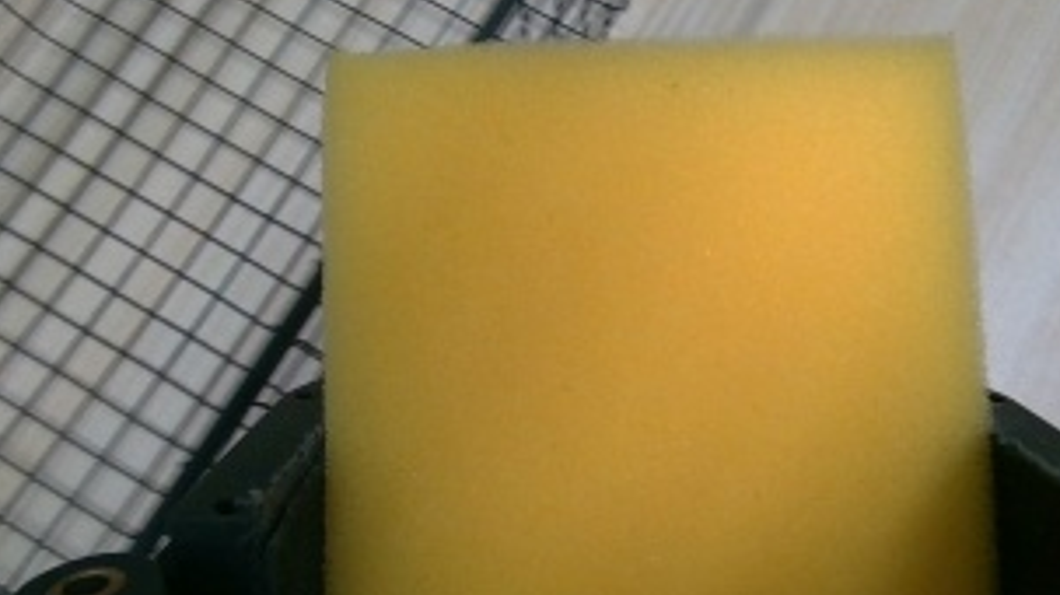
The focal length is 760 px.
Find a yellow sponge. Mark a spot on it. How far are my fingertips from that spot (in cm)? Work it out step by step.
Where the fingertips would meet: pixel (639, 411), depth: about 11.2 cm
Yellow sponge: pixel (652, 421), depth: about 7.5 cm
Ahead = object depth - fingertip depth = 7.5 - 11.2 = -3.7 cm
Right of the fingertips: about -0.2 cm
Down from the fingertips: about -0.1 cm
Distance = sqrt(ahead^2 + right^2 + down^2) = sqrt((-3.7)^2 + (-0.2)^2 + (-0.1)^2) = 3.7 cm
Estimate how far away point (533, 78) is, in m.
0.076
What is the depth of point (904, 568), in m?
0.075
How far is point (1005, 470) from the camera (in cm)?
7.7
